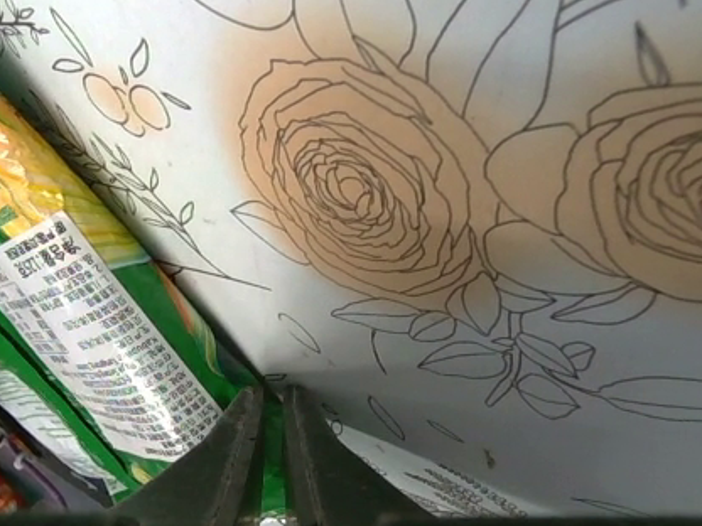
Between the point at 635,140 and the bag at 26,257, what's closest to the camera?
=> The point at 635,140, it seems.
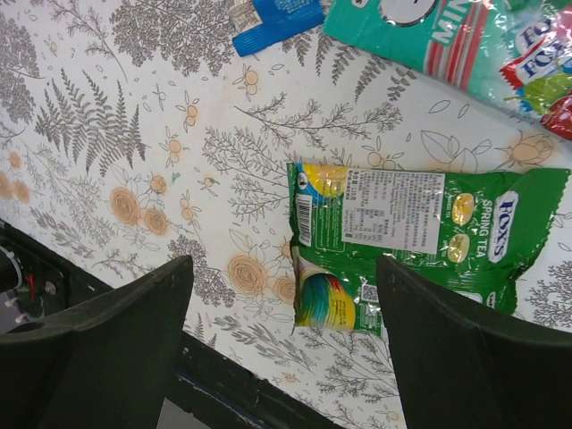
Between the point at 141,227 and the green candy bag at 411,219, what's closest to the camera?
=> The green candy bag at 411,219, it seems.
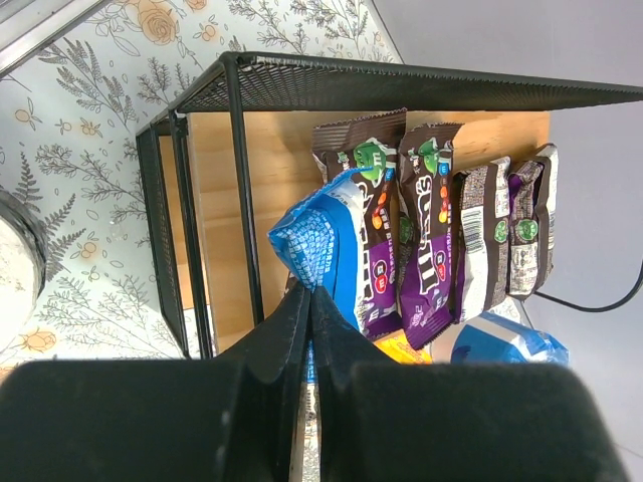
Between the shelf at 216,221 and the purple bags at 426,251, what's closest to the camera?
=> The shelf, it seems.
